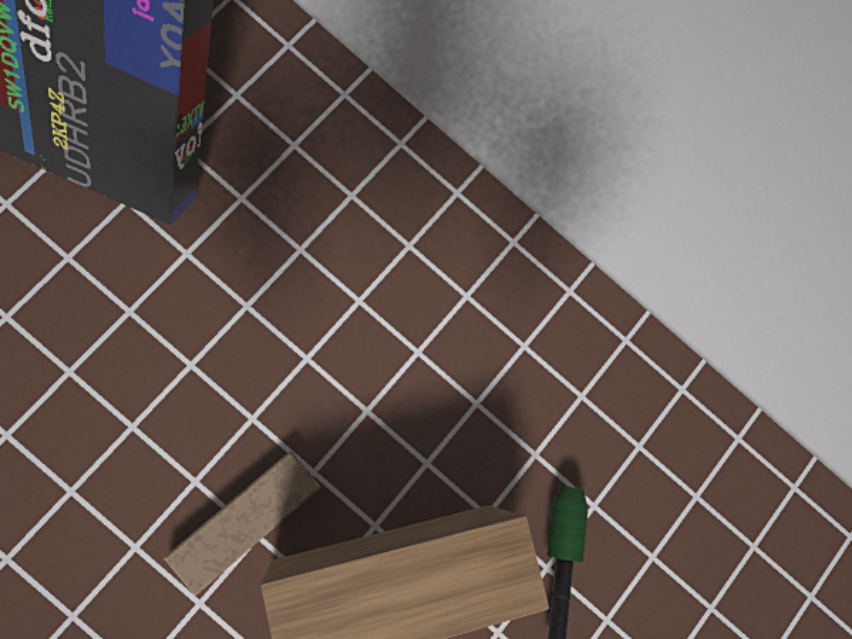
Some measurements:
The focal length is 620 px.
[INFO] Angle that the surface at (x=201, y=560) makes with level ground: 0°
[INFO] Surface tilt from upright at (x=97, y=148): 33°
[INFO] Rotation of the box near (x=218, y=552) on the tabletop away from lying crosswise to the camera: 41°
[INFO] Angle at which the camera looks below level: 74°
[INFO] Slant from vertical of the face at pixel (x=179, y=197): 0°
